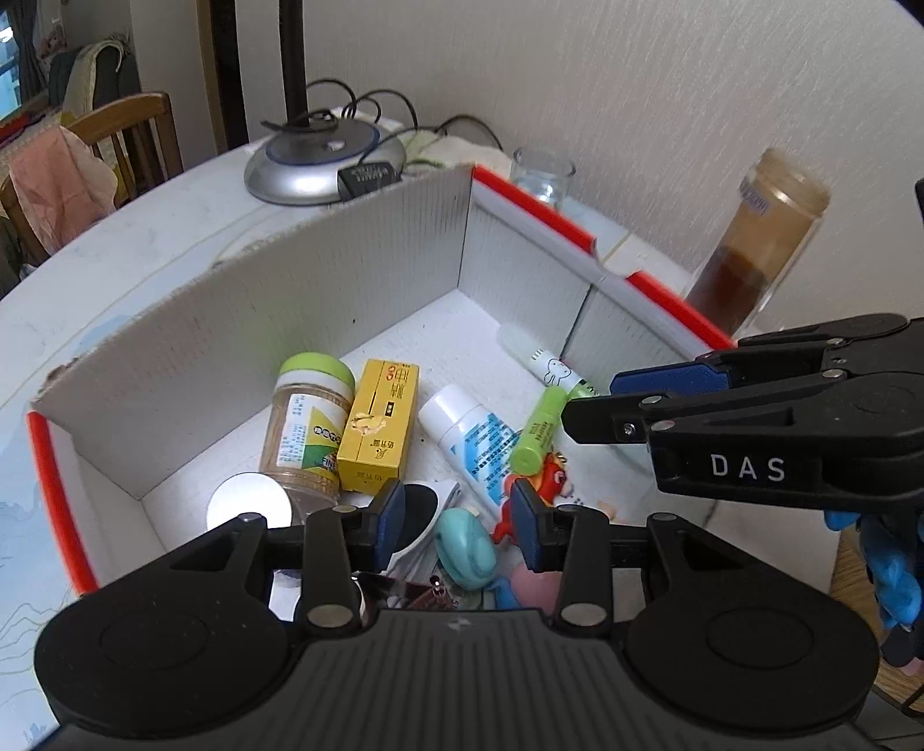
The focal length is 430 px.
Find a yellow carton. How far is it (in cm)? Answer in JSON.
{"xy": [376, 434], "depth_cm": 21.1}
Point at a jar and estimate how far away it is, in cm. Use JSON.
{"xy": [312, 397], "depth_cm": 21.2}
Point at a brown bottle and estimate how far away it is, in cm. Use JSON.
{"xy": [784, 201], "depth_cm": 19.5}
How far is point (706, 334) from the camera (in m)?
0.189
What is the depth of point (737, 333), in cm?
29.8
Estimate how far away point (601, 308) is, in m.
0.233
